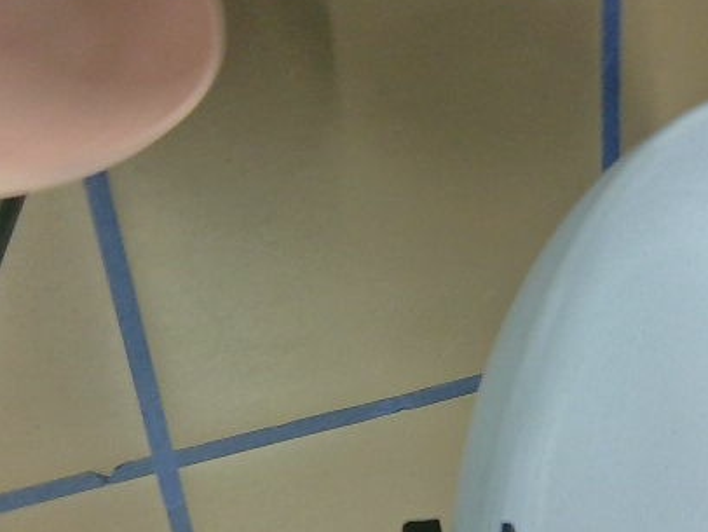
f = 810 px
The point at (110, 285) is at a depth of 14.3 inches.
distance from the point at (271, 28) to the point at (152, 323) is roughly 5.6 inches
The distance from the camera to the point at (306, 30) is 13.8 inches.
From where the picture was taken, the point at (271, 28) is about 13.6 inches away.
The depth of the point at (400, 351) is 16.0 inches.
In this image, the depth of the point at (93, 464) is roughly 15.3 inches.
